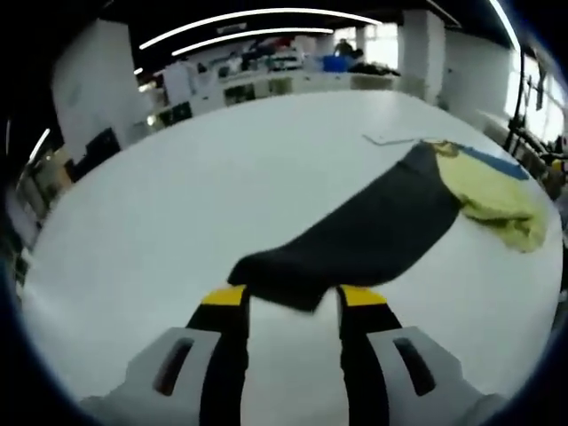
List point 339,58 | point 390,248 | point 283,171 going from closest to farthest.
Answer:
1. point 390,248
2. point 283,171
3. point 339,58

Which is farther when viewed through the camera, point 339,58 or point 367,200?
point 339,58

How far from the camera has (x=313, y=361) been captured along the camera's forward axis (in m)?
0.111

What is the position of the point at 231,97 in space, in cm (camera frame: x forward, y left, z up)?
(354.5, 135.8, 248.4)

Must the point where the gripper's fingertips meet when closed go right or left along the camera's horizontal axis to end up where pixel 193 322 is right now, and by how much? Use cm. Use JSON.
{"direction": "left", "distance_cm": 4.3}

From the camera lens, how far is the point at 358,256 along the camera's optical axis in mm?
176

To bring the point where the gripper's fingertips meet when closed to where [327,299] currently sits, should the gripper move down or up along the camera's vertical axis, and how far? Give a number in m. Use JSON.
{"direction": "down", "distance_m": 0.029}

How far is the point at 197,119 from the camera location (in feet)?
2.148

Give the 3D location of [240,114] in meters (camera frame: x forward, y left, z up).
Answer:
(0.592, 0.183, 0.333)

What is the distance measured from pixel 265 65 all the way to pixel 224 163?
5484 mm

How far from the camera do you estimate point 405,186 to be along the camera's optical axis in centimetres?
24.4

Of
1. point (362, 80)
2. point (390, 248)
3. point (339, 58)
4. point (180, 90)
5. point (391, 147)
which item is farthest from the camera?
point (362, 80)

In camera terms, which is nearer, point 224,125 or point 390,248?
point 390,248

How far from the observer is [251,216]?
23.1 cm

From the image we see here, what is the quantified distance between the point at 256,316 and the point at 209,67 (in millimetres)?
6111

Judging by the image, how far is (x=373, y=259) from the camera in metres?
0.171

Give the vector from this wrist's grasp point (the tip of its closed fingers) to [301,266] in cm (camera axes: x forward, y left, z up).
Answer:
(4.4, -1.1, -0.4)

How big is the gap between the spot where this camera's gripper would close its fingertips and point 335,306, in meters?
0.056

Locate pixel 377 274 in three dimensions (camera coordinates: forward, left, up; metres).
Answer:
(0.159, -0.082, -0.063)

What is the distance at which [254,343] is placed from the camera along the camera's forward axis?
0.408 feet

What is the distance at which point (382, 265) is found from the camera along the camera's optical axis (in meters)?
0.165

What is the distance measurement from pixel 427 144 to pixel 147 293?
0.564 m

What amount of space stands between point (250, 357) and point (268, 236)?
128 mm

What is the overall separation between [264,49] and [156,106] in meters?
4.348

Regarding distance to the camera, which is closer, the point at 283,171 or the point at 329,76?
the point at 283,171

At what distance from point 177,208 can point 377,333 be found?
297 millimetres

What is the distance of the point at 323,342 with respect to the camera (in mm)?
122
